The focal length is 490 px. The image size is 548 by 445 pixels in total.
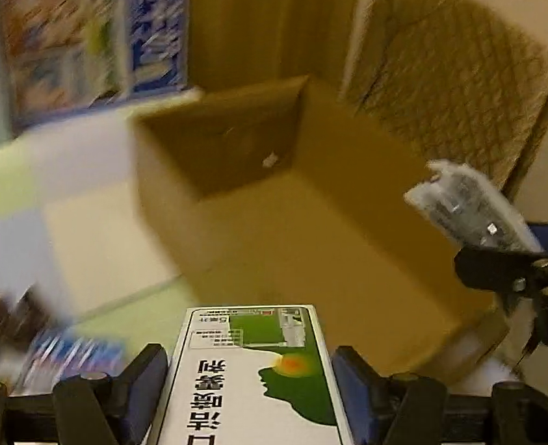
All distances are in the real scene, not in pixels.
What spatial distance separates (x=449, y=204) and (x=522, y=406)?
13.7 centimetres

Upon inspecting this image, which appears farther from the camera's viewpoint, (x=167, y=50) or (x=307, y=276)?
(x=167, y=50)

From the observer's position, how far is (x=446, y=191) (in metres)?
0.210

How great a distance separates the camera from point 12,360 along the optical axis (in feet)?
1.199

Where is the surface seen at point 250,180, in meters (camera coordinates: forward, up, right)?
(0.576, 0.050, -0.028)

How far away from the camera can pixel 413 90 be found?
89.2 cm

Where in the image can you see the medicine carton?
[258, 410]

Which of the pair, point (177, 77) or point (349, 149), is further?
point (177, 77)

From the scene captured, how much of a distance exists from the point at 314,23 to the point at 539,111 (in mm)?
507

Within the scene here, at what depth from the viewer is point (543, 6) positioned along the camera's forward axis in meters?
0.681

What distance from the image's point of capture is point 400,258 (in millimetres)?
504

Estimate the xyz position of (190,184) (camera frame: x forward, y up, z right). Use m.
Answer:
(0.527, 0.042, -0.092)

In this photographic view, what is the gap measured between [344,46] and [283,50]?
0.180 metres

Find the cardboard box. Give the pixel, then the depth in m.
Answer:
(297,216), 0.554 m

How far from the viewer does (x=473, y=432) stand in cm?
8.5

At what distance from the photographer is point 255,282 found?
30.9cm

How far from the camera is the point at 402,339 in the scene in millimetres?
440

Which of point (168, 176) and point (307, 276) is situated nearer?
point (168, 176)

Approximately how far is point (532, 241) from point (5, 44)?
2.089 feet
